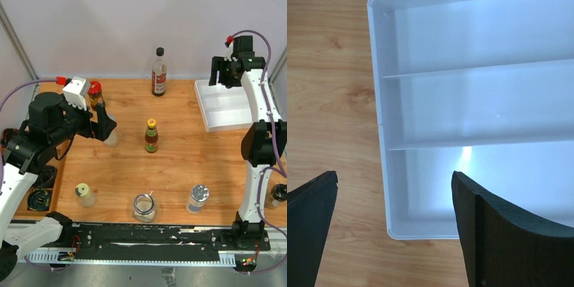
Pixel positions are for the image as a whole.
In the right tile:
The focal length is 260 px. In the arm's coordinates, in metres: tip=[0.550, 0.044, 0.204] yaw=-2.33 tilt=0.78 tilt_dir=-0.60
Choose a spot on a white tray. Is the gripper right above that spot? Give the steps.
White tray: at (511, 102)
Where the gripper would land: (419, 146)
Gap right in the picture ≈ 0.105 m
Gap up in the picture ≈ 0.052 m
Picture right, in the arm's axes = (cos(yaw), sin(yaw)) = (cos(-2.33), sin(-2.33)) = (-0.688, -0.725)
Picture up, in the arm's axes = (-sin(yaw), cos(yaw)) = (0.725, -0.688)
Move = gap right * picture right + gap up * picture up = 0.105 * (-0.688, -0.725) + 0.052 * (0.725, -0.688) = (-0.035, -0.112) m
Goal = tip + move = (0.550, 0.044) + (-0.035, -0.112) = (0.515, -0.068) m
Distance to move = sqrt((-0.035)^2 + (-0.112)^2) = 0.117 m
Lined up (within 0.02 m)? 0.117 >= 0.02, so no
